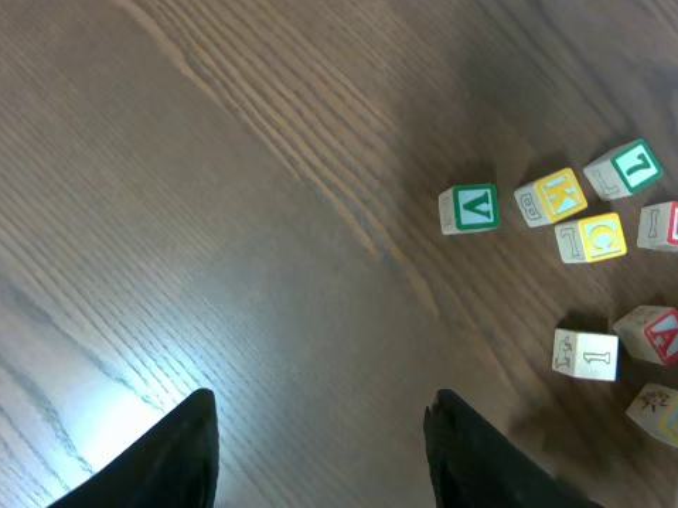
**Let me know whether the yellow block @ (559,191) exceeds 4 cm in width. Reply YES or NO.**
NO

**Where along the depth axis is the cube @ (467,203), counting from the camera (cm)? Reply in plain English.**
Along the camera's viewing axis, the cube @ (467,203) is 30.8 cm out.

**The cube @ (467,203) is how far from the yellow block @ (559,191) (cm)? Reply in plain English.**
A string stretched from the yellow block @ (559,191) to the cube @ (467,203) would measure 6.5 cm.

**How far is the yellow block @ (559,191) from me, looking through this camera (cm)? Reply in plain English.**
The range from the camera to the yellow block @ (559,191) is 31.2 cm.

